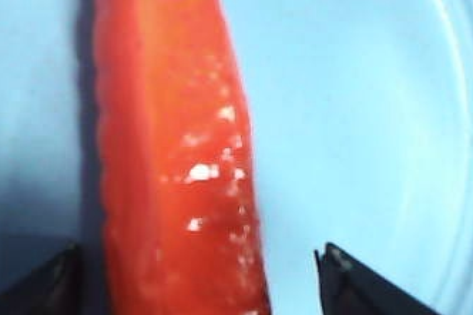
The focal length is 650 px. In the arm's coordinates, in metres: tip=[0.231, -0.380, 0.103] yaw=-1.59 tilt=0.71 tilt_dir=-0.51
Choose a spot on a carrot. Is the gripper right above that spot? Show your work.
Carrot: at (178, 164)
Going straight down, the gripper lands at: (201, 267)
Offset right in the image ≈ -0.010 m
Offset up in the image ≈ 0.018 m
Image right, in the arm's axes = (cos(yaw), sin(yaw)) = (cos(-1.59), sin(-1.59)) = (-0.019, -1.000)
Image up, in the arm's axes = (-sin(yaw), cos(yaw)) = (1.000, -0.019)
Move = offset right * image right + offset up * image up = -0.010 * (-0.019, -1.000) + 0.018 * (1.000, -0.019) = (0.018, 0.010) m
Goal = tip + move = (0.231, -0.380) + (0.018, 0.010) = (0.249, -0.370) m
Distance to move = sqrt(0.018^2 + 0.010^2) = 0.021 m
Lined up (within 0.02 m)? 0.021 >= 0.02, so no
